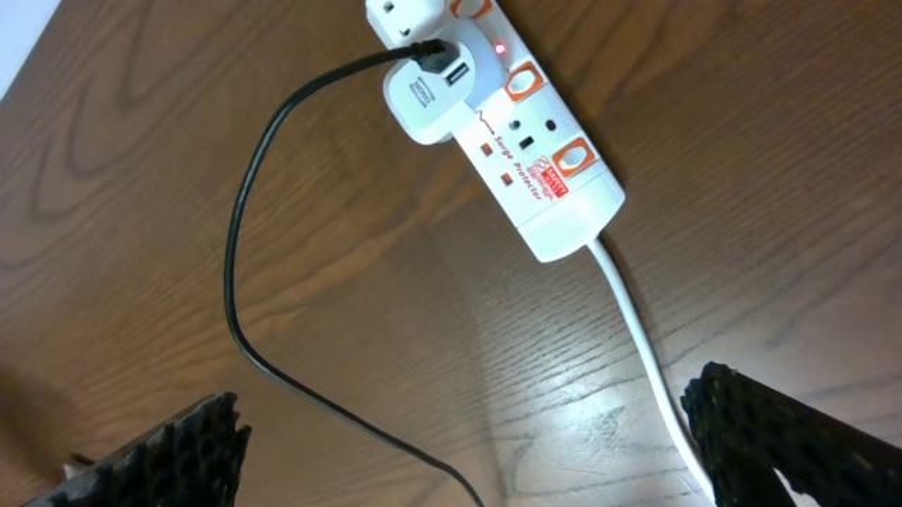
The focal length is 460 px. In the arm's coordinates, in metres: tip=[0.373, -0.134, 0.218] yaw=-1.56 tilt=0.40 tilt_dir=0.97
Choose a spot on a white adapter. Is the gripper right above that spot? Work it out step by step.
White adapter: pixel (489, 104)
Going straight down, the gripper lands at: (558, 244)
Gap right in the image ≈ -0.045 m
Gap up in the image ≈ 0.085 m
Image right, in the arm's axes = (cos(yaw), sin(yaw)) = (cos(-1.56), sin(-1.56)) = (0.011, -1.000)
Image up, in the arm's axes = (-sin(yaw), cos(yaw)) = (1.000, 0.011)
Move = gap right * image right + gap up * image up = -0.045 * (0.011, -1.000) + 0.085 * (1.000, 0.011) = (0.085, 0.046) m
Goal = tip + move = (0.373, -0.134) + (0.085, 0.046) = (0.458, -0.088) m
Distance to move = sqrt(0.085^2 + 0.046^2) = 0.097 m
Lined up (within 0.02 m)? 0.097 >= 0.02, so no
